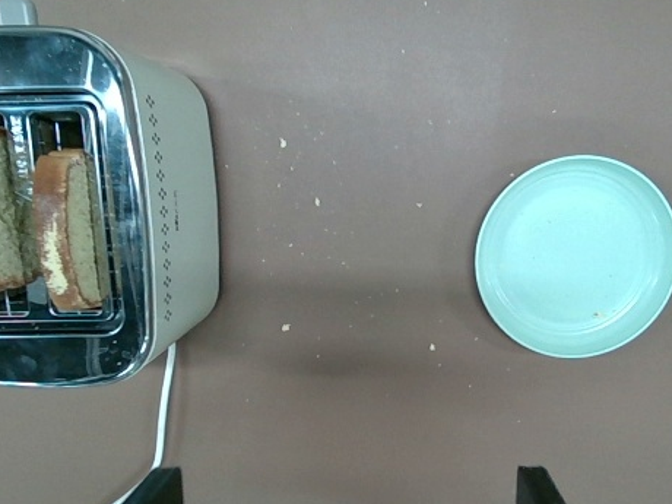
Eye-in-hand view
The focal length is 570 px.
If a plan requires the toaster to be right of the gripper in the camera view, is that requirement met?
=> No.
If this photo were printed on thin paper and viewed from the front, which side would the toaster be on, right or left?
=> Left.
